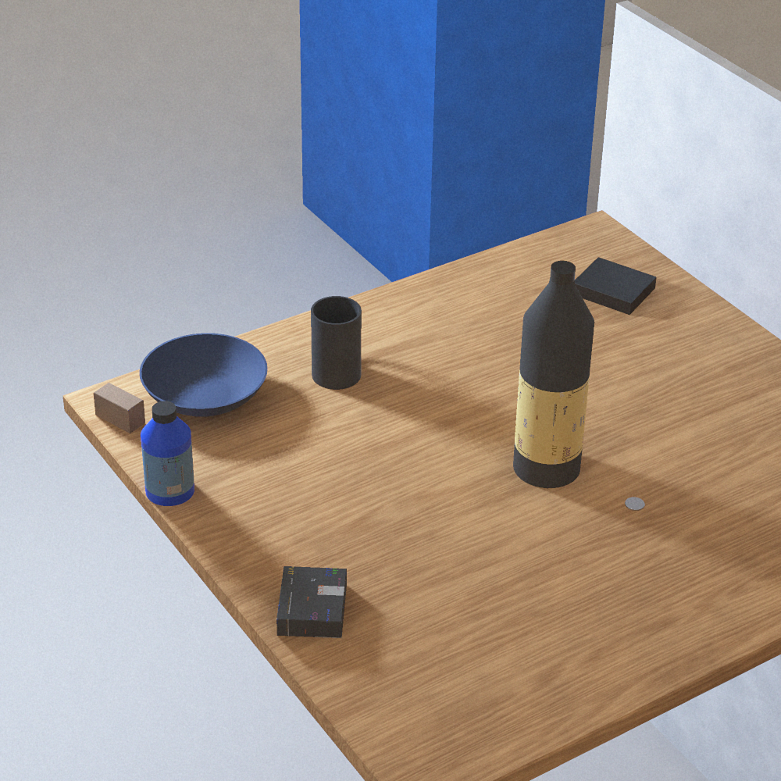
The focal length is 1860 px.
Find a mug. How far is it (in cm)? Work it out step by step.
Position in the image: (336, 342)
Edge pixels: (336, 296), (336, 389)
Span in pixels = 389 − 296 = 93 px
True span ≈ 12.8 cm
Distance from the camera = focal length × true span / span in pixels = 1860 × 12.8 / 93 = 256.0 cm
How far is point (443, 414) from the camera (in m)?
2.517
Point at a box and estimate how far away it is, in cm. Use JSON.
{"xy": [615, 285], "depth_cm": 273.4}
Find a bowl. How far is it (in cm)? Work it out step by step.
Position in the image: (204, 373)
Edge pixels: (141, 381), (267, 367)
Span in pixels = √((267 − 141)² + (381 − 367)²) = 127 px
True span ≈ 17.1 cm
Distance from the camera = focal length × true span / span in pixels = 1860 × 17.1 / 127 = 250.4 cm
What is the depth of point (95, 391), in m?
2.481
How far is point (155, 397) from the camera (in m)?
2.466
